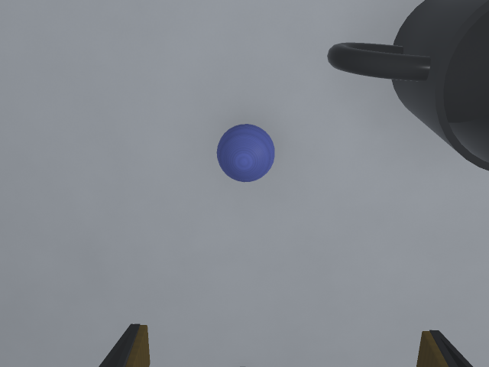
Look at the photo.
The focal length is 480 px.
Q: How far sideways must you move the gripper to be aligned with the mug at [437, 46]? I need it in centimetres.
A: It comes to 6.0 centimetres to the right.
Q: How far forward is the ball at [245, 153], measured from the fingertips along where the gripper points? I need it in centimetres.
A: About 11.7 centimetres along the axis.
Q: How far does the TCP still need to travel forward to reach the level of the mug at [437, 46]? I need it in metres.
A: Estimated 0.075 metres.
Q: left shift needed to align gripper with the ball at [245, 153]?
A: yes
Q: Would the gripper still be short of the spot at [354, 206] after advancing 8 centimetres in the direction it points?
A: yes
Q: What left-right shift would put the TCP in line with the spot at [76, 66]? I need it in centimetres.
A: 10.6 centimetres to the left to line up with the spot at [76, 66].
